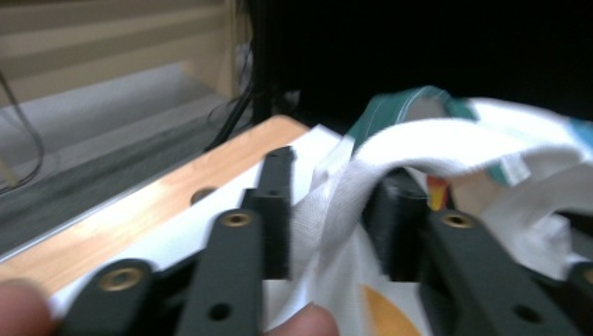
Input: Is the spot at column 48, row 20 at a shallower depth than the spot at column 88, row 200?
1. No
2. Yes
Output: 2
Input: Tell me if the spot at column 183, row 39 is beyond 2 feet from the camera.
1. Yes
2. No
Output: 1
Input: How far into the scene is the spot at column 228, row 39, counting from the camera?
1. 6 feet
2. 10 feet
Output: 1
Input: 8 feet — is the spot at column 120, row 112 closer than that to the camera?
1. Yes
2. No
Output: 1
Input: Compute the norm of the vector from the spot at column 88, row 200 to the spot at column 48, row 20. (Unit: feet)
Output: 2 feet.
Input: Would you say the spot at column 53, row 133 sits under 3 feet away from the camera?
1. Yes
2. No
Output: 2
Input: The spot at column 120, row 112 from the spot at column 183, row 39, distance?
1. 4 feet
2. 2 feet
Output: 2
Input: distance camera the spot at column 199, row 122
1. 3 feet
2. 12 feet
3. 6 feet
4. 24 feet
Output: 3
